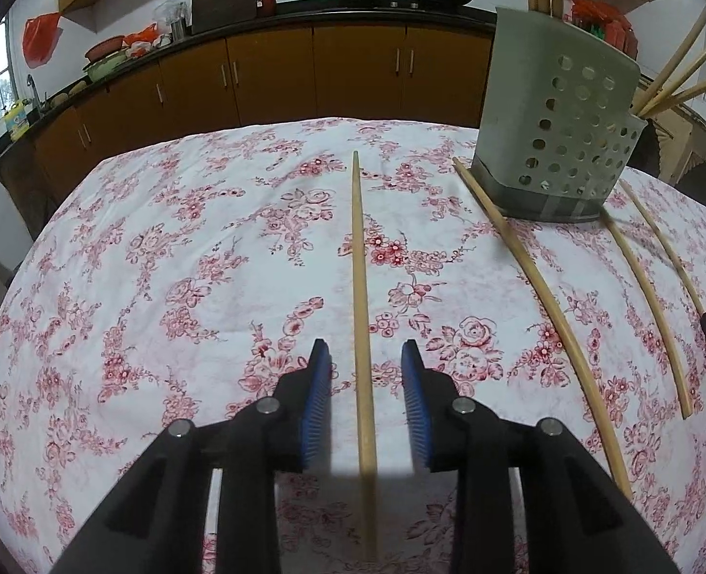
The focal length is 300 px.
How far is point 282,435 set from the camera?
70 millimetres

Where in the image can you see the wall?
[69,47]

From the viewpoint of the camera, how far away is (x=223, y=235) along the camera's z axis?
18.1cm

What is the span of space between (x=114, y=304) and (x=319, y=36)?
49.64 inches

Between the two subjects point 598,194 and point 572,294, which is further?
point 598,194

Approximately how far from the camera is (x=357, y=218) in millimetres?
188

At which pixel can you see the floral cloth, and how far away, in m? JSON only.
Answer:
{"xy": [172, 263], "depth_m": 0.167}

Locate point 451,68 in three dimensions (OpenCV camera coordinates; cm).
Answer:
(41.0, -93.4, 97.1)

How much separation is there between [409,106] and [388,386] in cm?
134.9

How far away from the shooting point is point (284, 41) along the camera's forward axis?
892 millimetres

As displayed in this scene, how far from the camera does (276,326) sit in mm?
140

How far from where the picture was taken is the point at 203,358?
0.129 meters

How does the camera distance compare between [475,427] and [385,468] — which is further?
[385,468]

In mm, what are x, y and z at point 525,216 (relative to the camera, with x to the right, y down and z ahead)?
(127, -52, 189)

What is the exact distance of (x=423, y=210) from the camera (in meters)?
0.192

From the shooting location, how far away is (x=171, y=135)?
46.97 inches

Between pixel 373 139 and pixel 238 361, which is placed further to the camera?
pixel 373 139

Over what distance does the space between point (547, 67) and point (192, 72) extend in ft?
4.810

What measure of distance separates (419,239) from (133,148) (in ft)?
5.944
